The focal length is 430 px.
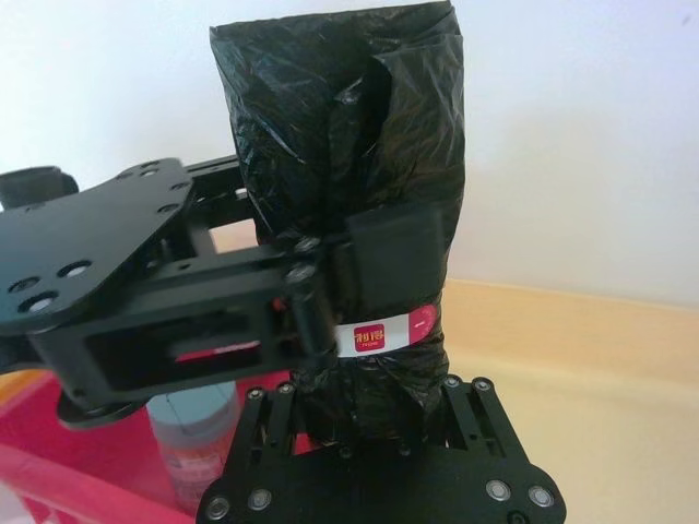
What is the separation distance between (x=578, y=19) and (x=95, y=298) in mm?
359

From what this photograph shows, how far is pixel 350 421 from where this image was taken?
124 mm

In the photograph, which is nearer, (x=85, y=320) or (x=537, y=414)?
(x=85, y=320)

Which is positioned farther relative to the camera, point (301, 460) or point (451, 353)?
point (451, 353)

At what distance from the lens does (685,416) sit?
1.102 ft

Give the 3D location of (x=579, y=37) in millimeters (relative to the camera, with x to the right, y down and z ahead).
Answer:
(169, -163, 308)

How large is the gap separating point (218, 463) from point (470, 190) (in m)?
0.292

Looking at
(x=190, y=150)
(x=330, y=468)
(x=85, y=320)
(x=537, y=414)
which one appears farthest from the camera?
(x=190, y=150)

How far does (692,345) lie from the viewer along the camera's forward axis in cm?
34.0

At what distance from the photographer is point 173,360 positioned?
0.077m

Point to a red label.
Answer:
[376, 328]

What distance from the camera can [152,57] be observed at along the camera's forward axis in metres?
0.417

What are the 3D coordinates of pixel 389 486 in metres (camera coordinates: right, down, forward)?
(0.010, 0.054, 0.102)

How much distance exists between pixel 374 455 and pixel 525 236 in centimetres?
32.5

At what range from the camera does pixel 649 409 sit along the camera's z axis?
341mm

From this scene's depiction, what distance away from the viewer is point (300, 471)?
0.109 m

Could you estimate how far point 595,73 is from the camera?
31.5 cm

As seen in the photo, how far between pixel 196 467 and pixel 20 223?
18.6cm
